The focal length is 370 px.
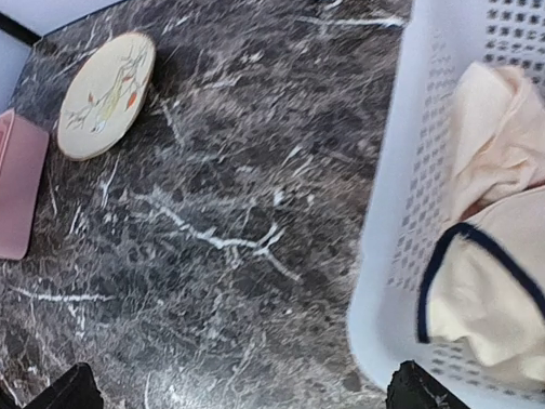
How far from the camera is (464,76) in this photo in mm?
202

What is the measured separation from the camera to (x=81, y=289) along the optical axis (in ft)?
1.349

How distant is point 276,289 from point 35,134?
0.459 m

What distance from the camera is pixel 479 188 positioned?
0.637 ft

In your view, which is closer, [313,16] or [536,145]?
[536,145]

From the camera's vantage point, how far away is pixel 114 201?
1.378ft

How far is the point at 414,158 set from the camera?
0.190 m

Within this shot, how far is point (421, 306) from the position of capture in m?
0.179

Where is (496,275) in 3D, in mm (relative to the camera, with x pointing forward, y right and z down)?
(167, 118, 36)

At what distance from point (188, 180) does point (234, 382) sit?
20.6cm

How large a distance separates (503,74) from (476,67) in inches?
0.71

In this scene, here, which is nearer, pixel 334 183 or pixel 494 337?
pixel 494 337

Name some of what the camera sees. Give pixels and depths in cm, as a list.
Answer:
- white perforated basket [393,237]: 18.2 cm
- cream underwear [512,292]: 16.3 cm

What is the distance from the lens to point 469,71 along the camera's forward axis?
0.653ft

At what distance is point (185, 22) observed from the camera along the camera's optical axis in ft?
1.487

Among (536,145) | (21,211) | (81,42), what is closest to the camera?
(536,145)

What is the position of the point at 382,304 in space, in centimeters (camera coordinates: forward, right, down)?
(17.6, 5.6, 5.0)

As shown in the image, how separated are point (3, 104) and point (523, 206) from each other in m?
0.981
